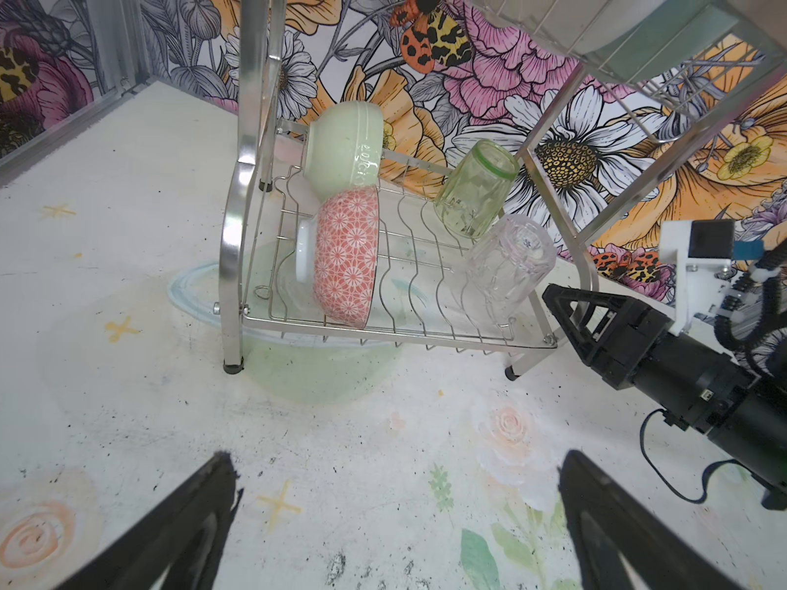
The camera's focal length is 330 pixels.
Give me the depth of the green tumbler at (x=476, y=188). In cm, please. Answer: 39.2cm.
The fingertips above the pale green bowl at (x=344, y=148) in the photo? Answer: Nope.
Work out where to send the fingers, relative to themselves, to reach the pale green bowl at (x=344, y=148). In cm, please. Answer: 4.1cm to the left, 6.0cm up and 22.0cm forward.
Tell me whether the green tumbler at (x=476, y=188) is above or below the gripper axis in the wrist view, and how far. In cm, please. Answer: 0.7cm up.
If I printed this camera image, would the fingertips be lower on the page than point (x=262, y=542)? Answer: Nope.
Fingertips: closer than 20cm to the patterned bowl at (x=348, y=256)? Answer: Yep.
